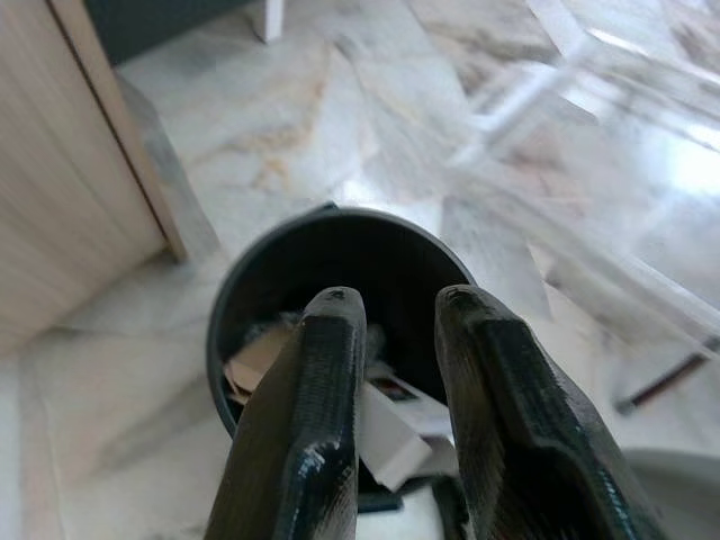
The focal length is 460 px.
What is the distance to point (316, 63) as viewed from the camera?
0.910 meters

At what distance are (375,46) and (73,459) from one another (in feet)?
2.923

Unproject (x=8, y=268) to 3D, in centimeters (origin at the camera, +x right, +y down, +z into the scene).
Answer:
(-32.6, 0.3, 41.7)

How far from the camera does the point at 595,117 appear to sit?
1.012 metres

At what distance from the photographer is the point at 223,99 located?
848mm

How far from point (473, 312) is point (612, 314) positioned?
0.903 meters

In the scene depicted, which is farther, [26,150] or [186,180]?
[186,180]

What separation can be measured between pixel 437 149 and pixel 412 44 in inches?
9.91

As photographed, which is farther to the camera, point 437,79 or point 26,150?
point 437,79

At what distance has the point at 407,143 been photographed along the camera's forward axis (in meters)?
0.897

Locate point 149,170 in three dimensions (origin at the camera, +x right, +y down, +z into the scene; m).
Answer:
(-0.221, -0.097, 0.467)

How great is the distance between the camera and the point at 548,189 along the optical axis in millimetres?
924

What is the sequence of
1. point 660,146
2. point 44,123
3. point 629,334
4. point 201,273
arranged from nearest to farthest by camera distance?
point 44,123
point 201,273
point 629,334
point 660,146

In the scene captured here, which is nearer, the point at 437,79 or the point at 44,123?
the point at 44,123

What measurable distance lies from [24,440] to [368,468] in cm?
48.5

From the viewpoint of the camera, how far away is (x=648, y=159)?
3.301 feet

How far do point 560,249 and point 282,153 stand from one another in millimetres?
559

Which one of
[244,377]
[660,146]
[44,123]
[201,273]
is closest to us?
[44,123]

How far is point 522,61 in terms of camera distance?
1.019 metres

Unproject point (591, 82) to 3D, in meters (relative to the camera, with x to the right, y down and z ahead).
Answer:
(0.516, -0.418, 1.043)

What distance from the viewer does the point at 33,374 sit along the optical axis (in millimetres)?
627

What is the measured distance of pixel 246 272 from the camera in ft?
1.492

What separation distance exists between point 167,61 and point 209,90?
0.314 ft
